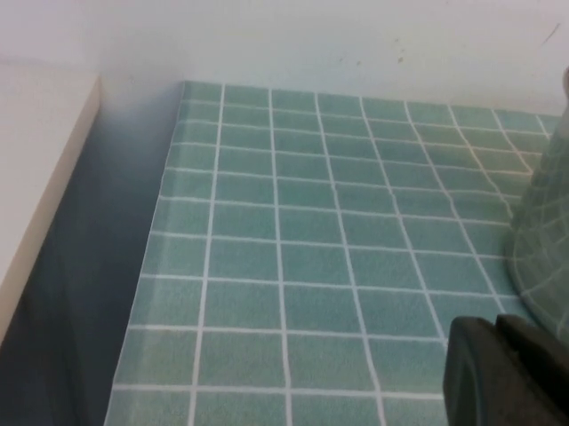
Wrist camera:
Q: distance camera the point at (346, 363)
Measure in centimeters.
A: ~30.6cm
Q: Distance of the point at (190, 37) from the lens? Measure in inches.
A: ~21.0in
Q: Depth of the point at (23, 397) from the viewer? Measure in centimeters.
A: ~64.3cm
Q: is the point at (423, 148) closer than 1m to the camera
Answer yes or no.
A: yes
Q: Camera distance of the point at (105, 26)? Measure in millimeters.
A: ~522mm
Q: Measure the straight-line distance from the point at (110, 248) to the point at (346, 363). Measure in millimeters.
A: ~473mm
